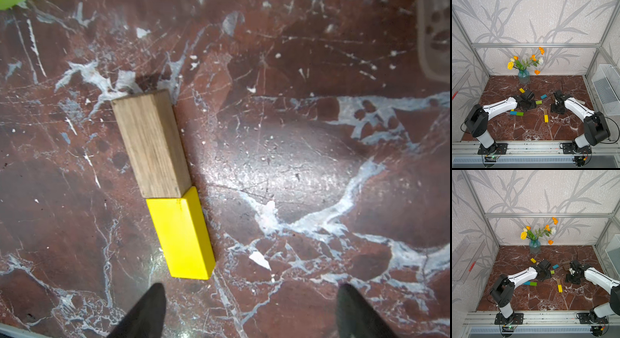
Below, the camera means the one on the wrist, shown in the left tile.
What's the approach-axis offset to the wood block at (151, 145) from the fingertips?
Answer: 7.0 cm
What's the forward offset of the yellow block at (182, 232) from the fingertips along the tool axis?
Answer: 6.2 cm
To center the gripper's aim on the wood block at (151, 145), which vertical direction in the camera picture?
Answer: up
